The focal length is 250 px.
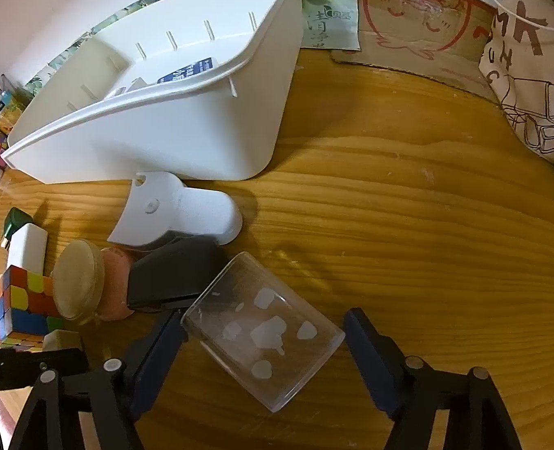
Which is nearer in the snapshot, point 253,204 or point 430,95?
point 253,204

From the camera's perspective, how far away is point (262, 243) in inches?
5.54

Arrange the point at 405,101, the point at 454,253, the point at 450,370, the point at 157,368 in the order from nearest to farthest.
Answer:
the point at 157,368, the point at 450,370, the point at 454,253, the point at 405,101

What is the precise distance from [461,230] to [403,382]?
10.8cm

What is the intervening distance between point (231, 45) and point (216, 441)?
36.7cm

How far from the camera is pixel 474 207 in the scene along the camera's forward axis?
130 mm

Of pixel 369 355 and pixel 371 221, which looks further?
pixel 371 221

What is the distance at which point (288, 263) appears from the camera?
13.4 cm

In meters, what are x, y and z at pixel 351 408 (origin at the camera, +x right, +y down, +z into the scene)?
(0.039, 0.091, 0.098)

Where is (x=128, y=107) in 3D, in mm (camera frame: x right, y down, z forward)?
(-65, -54, 90)

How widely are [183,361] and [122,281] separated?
0.059 m

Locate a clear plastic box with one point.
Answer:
[261,332]

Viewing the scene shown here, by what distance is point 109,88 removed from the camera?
27.2 cm

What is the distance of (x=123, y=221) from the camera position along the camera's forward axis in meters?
0.141

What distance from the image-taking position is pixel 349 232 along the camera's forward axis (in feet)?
0.446

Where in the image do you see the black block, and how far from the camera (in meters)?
[175,275], 0.114 meters

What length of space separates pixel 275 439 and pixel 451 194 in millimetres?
179

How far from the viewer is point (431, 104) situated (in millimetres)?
169

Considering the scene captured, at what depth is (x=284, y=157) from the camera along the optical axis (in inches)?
6.40
